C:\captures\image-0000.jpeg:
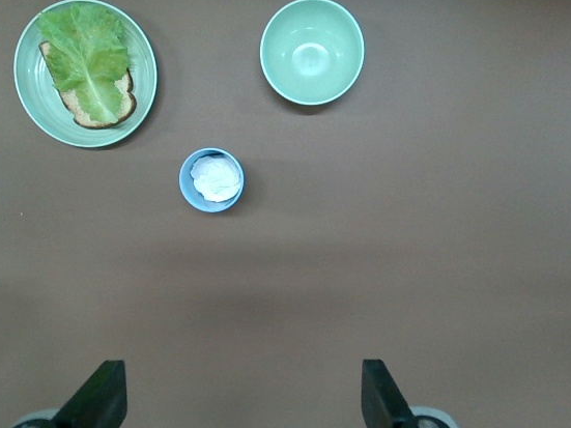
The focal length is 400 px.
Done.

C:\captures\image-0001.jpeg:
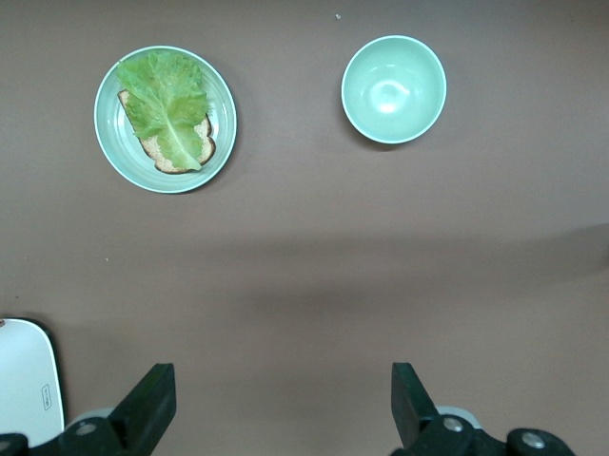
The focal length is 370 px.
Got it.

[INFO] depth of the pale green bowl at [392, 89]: 20.2 inches
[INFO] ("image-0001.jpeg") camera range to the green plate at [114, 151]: 20.6 inches
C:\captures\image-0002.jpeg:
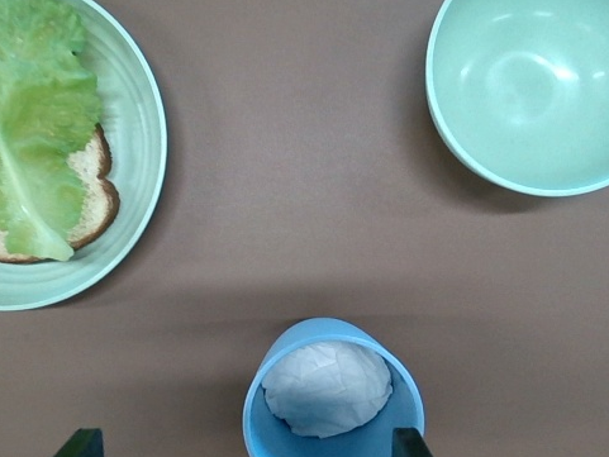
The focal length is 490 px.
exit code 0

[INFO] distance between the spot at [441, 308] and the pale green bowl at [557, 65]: 6.3 inches
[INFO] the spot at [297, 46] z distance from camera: 12.3 inches
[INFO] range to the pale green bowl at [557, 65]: 11.9 inches
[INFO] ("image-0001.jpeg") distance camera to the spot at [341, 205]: 21.7 inches
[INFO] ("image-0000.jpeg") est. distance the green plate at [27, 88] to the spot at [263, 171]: 13.9 inches
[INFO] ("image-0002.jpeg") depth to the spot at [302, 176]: 12.3 inches
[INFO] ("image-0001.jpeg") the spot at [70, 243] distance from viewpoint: 22.2 inches
